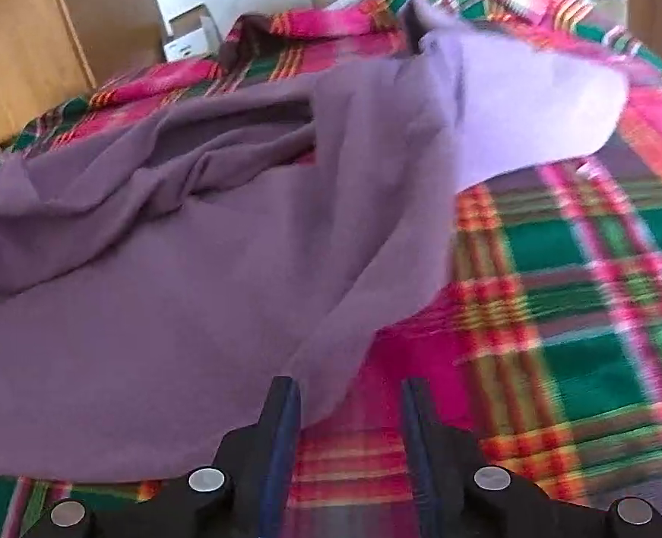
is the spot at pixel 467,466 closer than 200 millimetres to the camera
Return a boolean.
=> true
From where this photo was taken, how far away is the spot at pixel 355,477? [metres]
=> 0.148
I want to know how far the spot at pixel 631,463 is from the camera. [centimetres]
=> 12.3
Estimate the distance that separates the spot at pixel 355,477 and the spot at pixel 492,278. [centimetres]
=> 10.6
